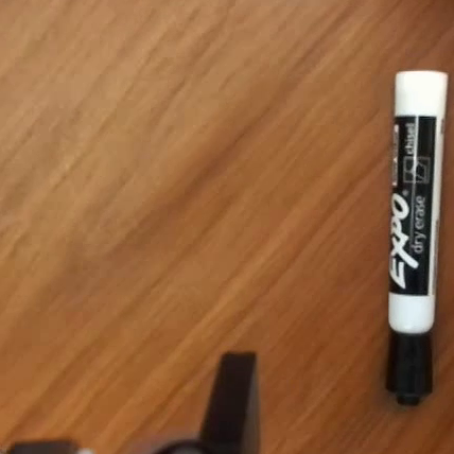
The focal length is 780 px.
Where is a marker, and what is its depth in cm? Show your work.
Position in the image: (419, 86)
Opposite edges: (404, 404), (422, 71)
Size in the image = sqrt((422 - 404)^2 + (404 - 71)^2) = 333 px
Physical size ≈ 11.9 cm
Distance = focal length * physical size / size in the image = 780 * 11.9 / 333 = 27.9 cm
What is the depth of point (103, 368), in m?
0.29
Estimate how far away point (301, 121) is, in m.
0.28
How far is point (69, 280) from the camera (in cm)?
28.9
